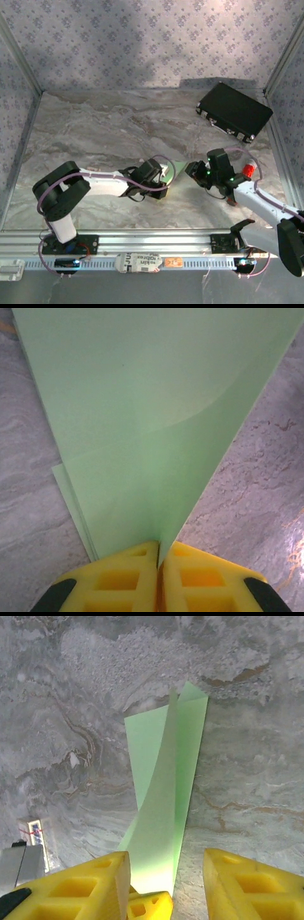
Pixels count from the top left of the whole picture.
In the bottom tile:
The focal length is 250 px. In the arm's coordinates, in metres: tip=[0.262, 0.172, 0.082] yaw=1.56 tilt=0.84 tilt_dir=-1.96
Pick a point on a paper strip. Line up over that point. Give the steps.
Paper strip: at (167, 781)
Going straight down, the gripper lands at: (252, 815)
Offset right in the picture ≈ -0.062 m
Offset up in the picture ≈ 0.012 m
Picture right, in the arm's axes = (cos(yaw), sin(yaw)) = (cos(1.56), sin(1.56)) = (0.011, 1.000)
Picture up, in the arm's axes = (-sin(yaw), cos(yaw)) = (-1.000, 0.011)
Move = offset right × picture right + offset up × picture up = -0.062 × (0.011, 1.000) + 0.012 × (-1.000, 0.011) = (-0.013, -0.062) m
Target = tip + move = (0.262, 0.172) + (-0.013, -0.062) = (0.249, 0.110) m
Distance to move = √((-0.013)² + (-0.062)²) = 0.063 m
Already lined up (within 0.02 m)? 0.063 ≥ 0.02, so no
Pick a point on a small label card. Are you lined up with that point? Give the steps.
Small label card: at (36, 831)
Going straight down, the gripper lands at: (252, 815)
Offset right in the picture ≈ -0.351 m
Offset up in the picture ≈ -0.111 m
Picture right, in the arm's axes = (cos(yaw), sin(yaw)) = (cos(1.56), sin(1.56)) = (0.011, 1.000)
Picture up, in the arm's axes = (-sin(yaw), cos(yaw)) = (-1.000, 0.011)
Move = offset right × picture right + offset up × picture up = -0.351 × (0.011, 1.000) + (-0.111) × (-1.000, 0.011) = (0.107, -0.352) m
Target = tip + move = (0.262, 0.172) + (0.107, -0.352) = (0.369, -0.180) m
Distance to move = √(0.107² + (-0.352)²) = 0.368 m
Lined up (within 0.02 m)? 0.368 ≥ 0.02, so no
